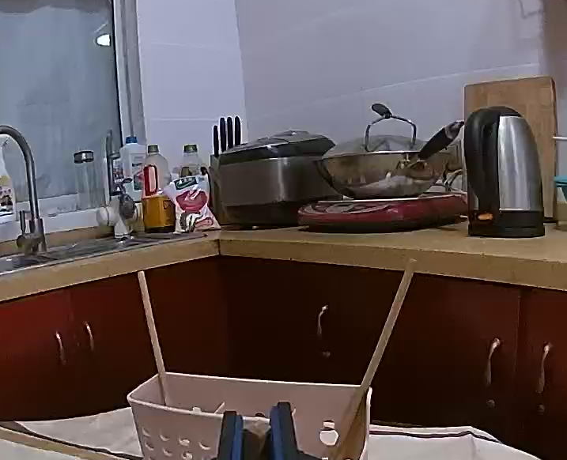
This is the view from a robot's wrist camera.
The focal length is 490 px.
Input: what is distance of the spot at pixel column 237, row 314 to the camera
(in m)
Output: Roughly 1.129 m
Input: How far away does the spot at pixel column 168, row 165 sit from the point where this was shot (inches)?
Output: Roughly 58.4 in
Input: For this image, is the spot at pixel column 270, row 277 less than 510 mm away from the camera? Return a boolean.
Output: False
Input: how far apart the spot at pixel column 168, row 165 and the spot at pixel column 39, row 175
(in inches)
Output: Roughly 19.1 in
